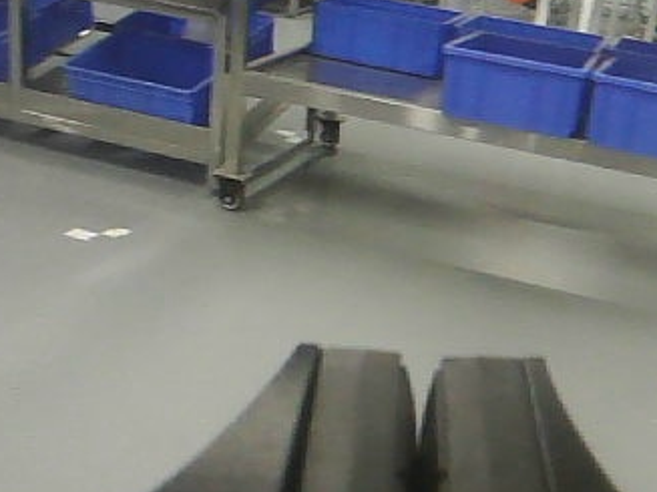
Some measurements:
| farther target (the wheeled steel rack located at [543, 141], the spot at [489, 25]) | The spot at [489, 25] |
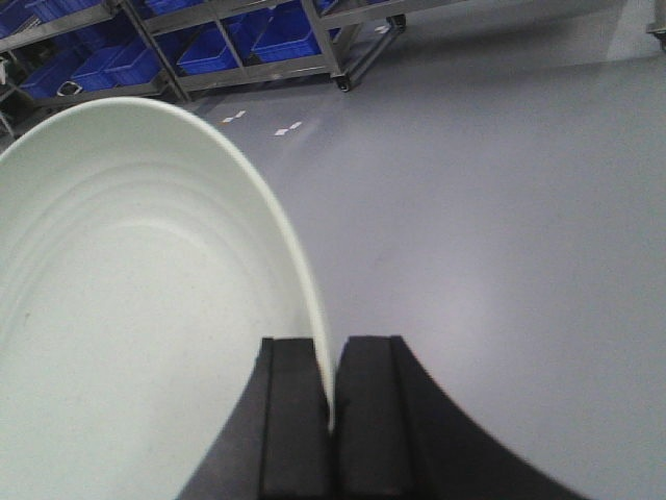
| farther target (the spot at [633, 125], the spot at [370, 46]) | The spot at [370, 46] |
